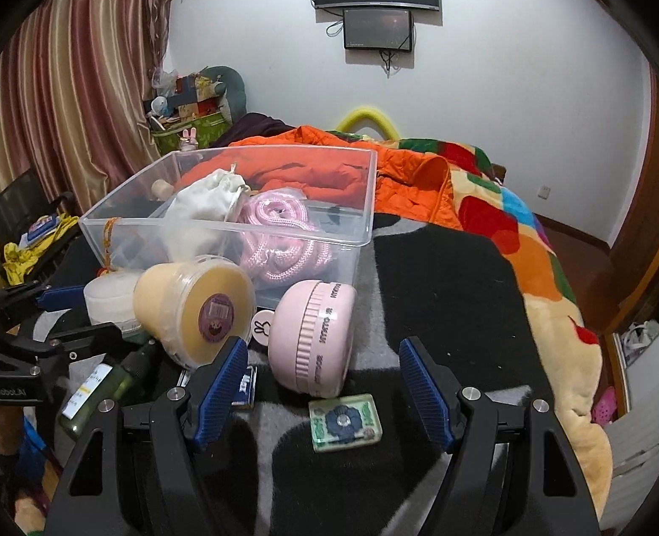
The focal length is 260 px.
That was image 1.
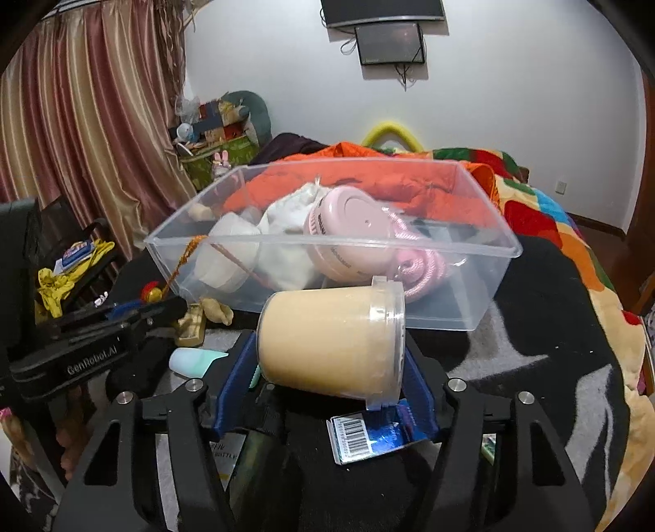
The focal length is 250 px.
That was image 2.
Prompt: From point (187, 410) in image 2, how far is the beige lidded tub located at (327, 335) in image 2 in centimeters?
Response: 6.4

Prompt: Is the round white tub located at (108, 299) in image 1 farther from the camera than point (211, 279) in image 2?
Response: no

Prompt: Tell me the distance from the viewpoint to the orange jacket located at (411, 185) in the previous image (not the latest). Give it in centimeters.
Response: 51.2

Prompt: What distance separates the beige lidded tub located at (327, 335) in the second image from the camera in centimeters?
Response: 10.6

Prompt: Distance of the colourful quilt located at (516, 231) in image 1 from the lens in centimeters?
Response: 42.7

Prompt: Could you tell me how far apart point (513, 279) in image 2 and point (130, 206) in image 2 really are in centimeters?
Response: 192.1

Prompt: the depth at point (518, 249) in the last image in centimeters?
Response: 10.5

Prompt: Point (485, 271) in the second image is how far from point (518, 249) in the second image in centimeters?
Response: 2.3

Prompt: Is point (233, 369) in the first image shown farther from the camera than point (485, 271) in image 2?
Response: no

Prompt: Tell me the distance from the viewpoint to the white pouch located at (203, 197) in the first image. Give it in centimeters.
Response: 20.2

